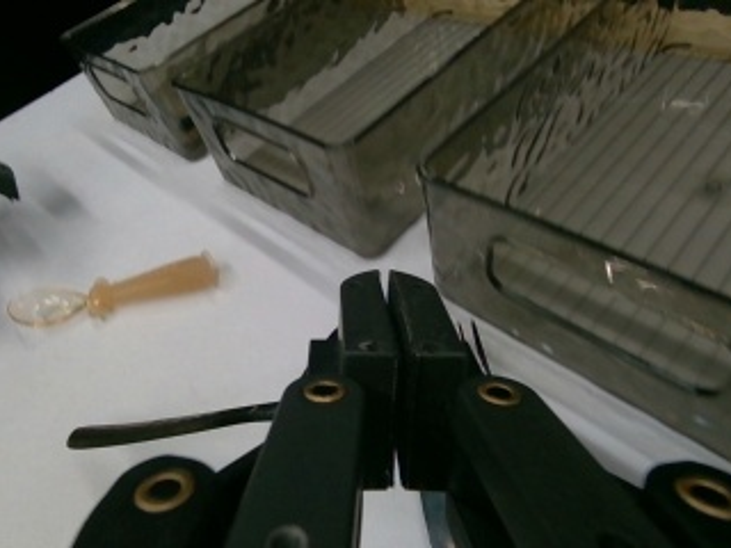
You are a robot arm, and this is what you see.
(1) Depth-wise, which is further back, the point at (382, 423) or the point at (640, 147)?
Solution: the point at (640, 147)
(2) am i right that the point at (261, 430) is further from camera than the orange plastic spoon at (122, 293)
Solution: no
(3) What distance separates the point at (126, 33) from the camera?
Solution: 43.2 centimetres
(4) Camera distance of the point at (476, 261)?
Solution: 20.2 centimetres
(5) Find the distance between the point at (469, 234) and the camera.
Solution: 19.2 centimetres
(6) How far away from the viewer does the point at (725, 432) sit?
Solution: 17.1 centimetres
